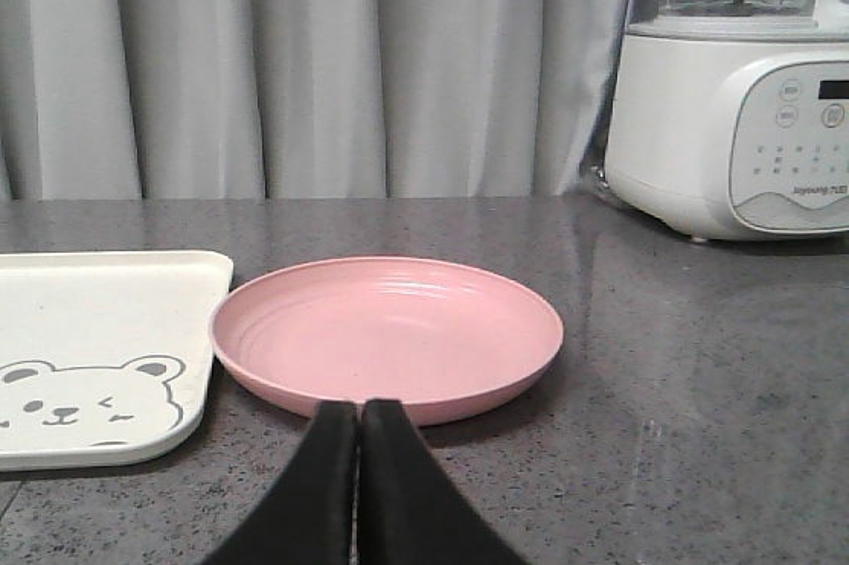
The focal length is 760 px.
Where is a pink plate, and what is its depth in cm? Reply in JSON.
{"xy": [384, 331], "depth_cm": 46.4}
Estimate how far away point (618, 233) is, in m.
0.680
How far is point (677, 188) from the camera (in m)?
0.631
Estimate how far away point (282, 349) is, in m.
0.439
